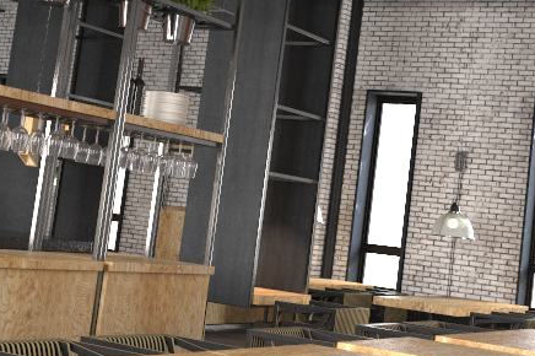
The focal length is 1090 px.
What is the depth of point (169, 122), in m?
8.158
